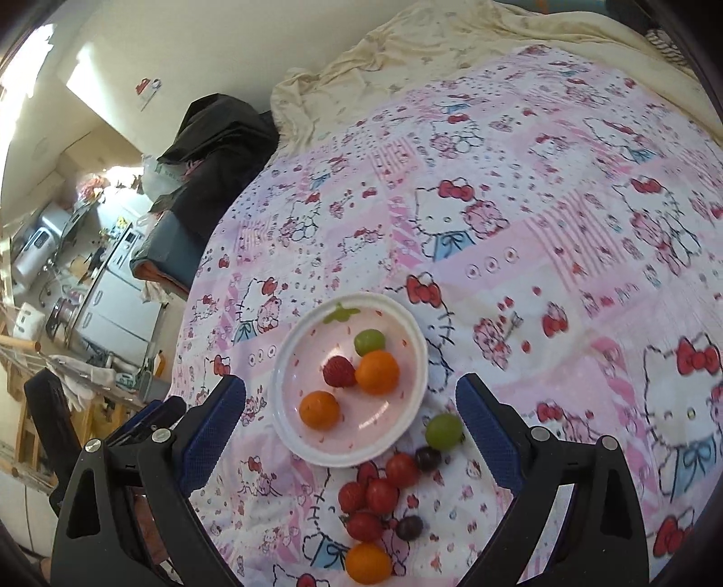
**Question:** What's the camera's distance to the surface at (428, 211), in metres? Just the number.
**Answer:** 0.343

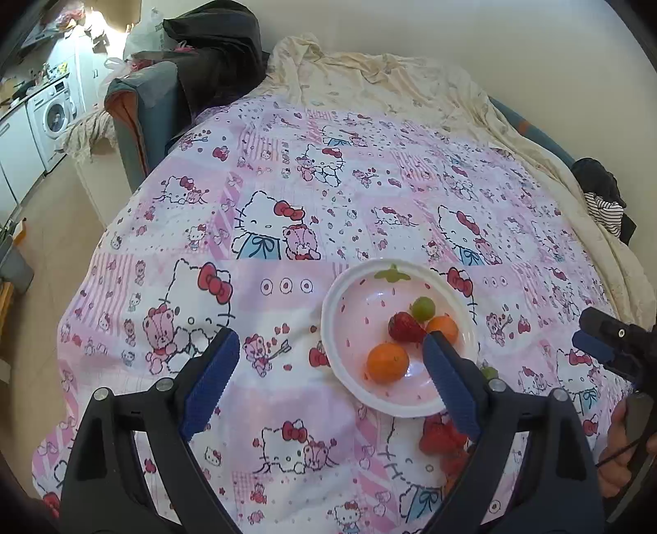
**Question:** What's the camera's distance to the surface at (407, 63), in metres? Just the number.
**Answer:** 1.012

